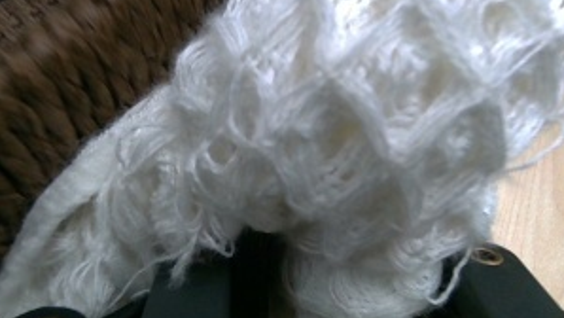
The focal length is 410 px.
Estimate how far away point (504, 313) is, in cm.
6.0
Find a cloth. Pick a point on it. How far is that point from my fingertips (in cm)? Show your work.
Where the fingertips would meet: pixel (313, 188), depth ≈ 11.4 cm
Cloth: pixel (349, 122), depth ≈ 5.5 cm
Forward = object depth − fingertip depth = 5.5 − 11.4 = -5.9 cm
Right of the fingertips ≈ 0.0 cm
Down from the fingertips ≈ -1.3 cm
Distance = √(forward² + right² + down²) = √((-5.9)² + 0.0² + (-1.3)²) = 6.0 cm
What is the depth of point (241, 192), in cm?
6.3
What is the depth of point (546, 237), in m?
0.169
